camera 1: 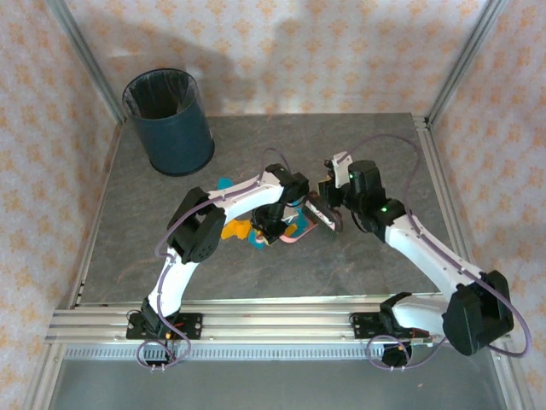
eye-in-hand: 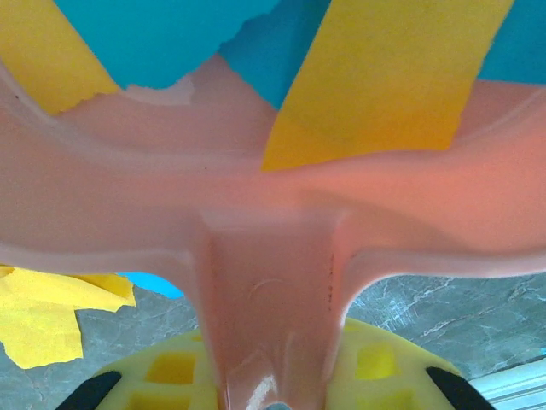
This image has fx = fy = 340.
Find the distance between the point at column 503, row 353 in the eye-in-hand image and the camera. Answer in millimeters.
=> Around 172 mm.
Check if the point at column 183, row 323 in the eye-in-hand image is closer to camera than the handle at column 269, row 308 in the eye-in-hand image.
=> No.
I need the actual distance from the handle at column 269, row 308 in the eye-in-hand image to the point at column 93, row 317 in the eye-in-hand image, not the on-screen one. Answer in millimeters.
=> Around 123 mm.
